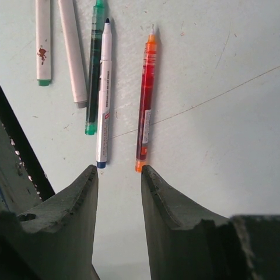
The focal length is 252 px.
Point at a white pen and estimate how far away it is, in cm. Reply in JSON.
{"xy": [104, 93], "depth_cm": 21.8}
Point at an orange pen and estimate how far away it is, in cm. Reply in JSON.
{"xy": [146, 99], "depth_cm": 20.6}
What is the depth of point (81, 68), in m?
0.226
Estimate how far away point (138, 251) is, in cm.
26.5
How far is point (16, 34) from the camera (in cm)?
24.8
